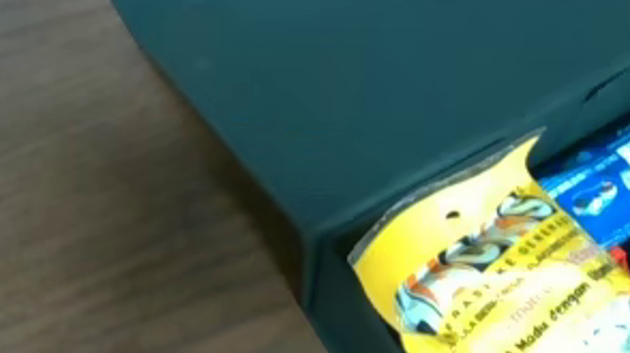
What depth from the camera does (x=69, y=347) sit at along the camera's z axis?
28.6 cm

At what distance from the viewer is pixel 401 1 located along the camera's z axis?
1.037 feet

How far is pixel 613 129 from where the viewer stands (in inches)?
11.92

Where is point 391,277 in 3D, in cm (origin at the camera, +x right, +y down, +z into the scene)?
(2.4, 3.3, 22.2)

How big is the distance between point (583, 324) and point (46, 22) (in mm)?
291

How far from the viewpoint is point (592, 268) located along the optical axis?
23.6 centimetres

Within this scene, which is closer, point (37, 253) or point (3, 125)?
point (37, 253)

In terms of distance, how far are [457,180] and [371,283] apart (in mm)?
51

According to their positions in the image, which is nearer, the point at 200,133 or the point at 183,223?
the point at 183,223

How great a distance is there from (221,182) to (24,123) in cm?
9.9

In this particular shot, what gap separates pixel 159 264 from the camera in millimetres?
305

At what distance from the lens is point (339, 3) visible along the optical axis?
1.063 feet

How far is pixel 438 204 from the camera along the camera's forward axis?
0.237 metres

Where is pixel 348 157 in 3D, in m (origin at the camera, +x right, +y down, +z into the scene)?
(0.012, -0.006, 0.244)

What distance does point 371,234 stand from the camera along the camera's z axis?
0.220 meters

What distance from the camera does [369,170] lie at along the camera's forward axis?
0.237 meters

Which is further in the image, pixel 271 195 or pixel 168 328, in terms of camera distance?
pixel 168 328

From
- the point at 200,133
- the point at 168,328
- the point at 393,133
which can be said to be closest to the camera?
the point at 393,133

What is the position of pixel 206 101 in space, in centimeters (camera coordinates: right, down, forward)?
(-4.3, -3.0, 28.3)

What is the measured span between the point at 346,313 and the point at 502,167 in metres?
0.078

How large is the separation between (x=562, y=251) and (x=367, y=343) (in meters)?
0.075

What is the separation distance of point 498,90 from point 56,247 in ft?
0.648

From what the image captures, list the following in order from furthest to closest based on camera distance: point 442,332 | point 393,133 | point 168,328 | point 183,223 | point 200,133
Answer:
point 200,133 → point 183,223 → point 168,328 → point 393,133 → point 442,332
